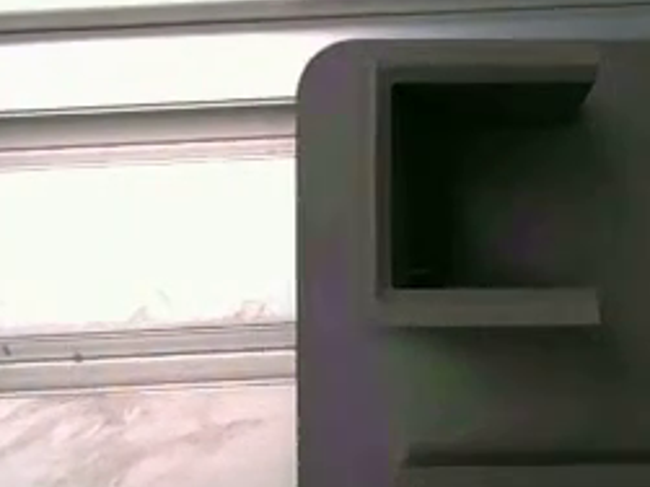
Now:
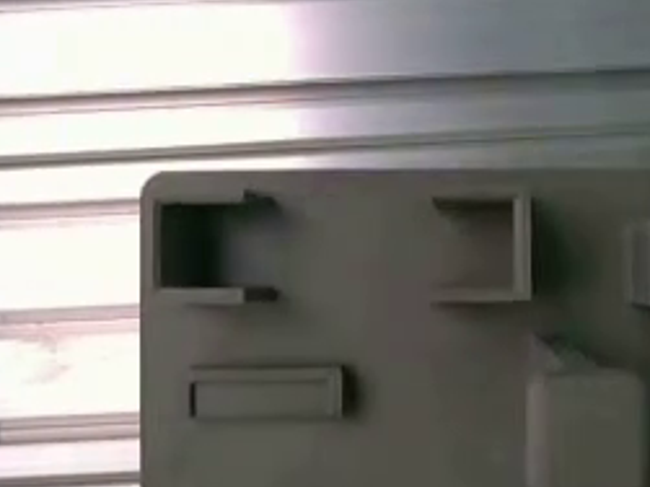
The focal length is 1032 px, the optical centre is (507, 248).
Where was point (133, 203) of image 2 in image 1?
[276, 112]
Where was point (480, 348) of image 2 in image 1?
out of view
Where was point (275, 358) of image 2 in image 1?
[586, 437]
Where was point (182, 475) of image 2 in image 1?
out of view
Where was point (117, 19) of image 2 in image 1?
out of view
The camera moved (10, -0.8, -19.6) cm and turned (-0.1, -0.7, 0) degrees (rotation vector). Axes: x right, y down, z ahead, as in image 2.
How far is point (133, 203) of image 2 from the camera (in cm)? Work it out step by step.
In image 1: (276, 112)
Lens distortion: small
Corrected for the turn = (276, 112) rotated by (0.1, 0.7, 0) degrees = (289, 111)
Disparity in x = 289 − 133 = 156 px
Pixels from centre = 289 − 507 = -218 px
Depth = (focal length × move right − pixels from centre × move ahead) / disparity = (1032 × 10 − (-218) × (-19.6)) / 156 = (10320 − 4272.8) / 156 = 6047.2 / 156 = 38.8 cm
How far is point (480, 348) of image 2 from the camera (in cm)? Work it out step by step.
In image 1: out of view, so can't triangulate
Estimated depth ≈ 37.5 cm
